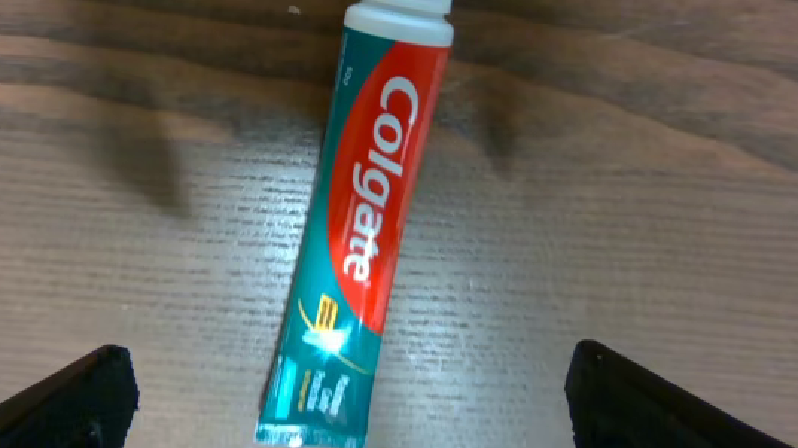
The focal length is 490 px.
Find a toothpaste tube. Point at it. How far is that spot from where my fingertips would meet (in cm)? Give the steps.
Where the fingertips would meet: pixel (333, 368), depth ≈ 9.5 cm
Toothpaste tube: pixel (399, 33), depth ≈ 8.7 cm
Ahead = object depth - fingertip depth = 8.7 - 9.5 = -0.8 cm
Right of the fingertips ≈ 1.2 cm
Down from the fingertips ≈ -6.3 cm
Total distance = sqrt(ahead^2 + right^2 + down^2) = sqrt((-0.8)^2 + 1.2^2 + (-6.3)^2) = 6.5 cm
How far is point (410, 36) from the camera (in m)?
0.087
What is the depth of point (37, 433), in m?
0.067
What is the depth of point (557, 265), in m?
0.130
